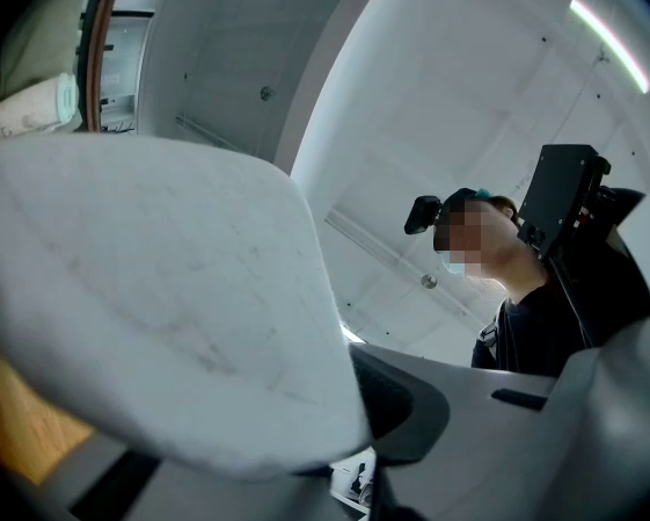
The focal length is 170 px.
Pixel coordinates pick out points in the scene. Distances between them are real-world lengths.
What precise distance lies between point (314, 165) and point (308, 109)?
59.7 cm

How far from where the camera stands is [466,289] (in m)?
2.11

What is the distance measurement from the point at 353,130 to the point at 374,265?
185.9 cm

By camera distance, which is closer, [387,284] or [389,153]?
[389,153]

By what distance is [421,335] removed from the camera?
2.76 m

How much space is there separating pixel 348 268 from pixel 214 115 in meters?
3.18

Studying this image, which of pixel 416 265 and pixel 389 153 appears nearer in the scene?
pixel 389 153

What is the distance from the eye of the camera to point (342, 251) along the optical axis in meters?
2.71

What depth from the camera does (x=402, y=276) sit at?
244.9 centimetres

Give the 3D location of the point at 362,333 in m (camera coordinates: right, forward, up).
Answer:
(0.742, 3.380, -1.505)

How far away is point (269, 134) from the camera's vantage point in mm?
1806

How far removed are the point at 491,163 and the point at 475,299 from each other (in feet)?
6.41

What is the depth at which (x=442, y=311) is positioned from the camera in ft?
7.80

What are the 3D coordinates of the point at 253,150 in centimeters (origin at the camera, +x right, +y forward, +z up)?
(-96.5, 200.5, 143.5)

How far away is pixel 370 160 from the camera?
200.4cm

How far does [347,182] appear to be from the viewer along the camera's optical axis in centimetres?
225.3

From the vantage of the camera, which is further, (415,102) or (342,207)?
(342,207)
